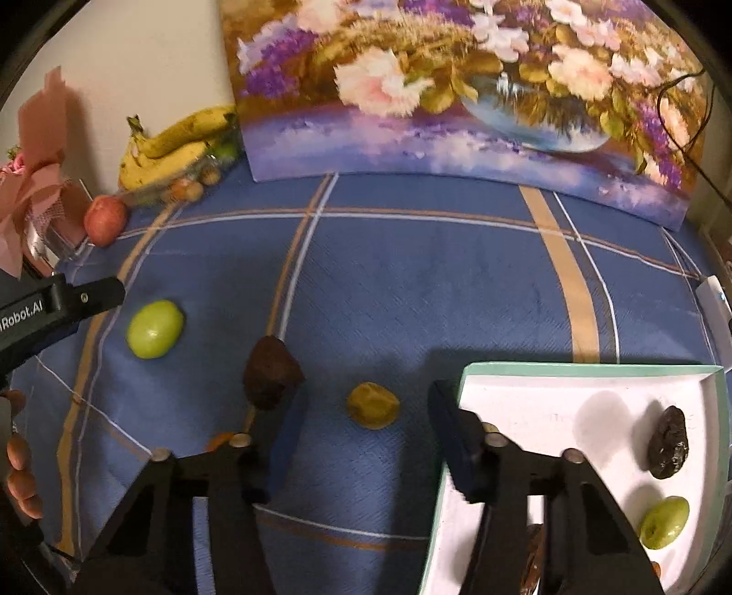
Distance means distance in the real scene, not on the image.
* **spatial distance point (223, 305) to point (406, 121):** 22.7 centimeters.
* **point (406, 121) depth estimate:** 21.4 centimeters.
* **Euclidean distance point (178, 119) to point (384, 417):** 46.2 centimeters.
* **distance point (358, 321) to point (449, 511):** 12.3 centimeters.
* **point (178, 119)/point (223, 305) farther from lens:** Point (178, 119).
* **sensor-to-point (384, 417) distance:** 13.1 centimeters.
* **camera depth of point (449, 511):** 11.4 centimeters.
